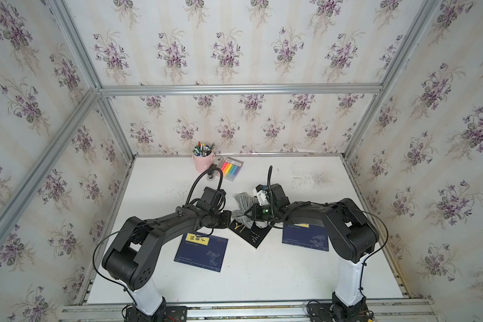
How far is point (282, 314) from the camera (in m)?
0.77
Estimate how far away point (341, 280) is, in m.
0.62
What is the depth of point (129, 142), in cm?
120.3
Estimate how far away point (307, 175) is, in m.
1.16
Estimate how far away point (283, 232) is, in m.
0.95
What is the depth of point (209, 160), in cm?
111.0
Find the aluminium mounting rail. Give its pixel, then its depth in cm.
(390, 317), 75.8 cm
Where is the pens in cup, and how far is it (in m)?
(202, 150), 1.127 m
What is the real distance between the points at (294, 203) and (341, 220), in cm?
21.8
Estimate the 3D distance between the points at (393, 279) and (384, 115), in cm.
67.4
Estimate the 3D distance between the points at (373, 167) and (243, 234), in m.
0.70
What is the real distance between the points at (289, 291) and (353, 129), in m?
0.85
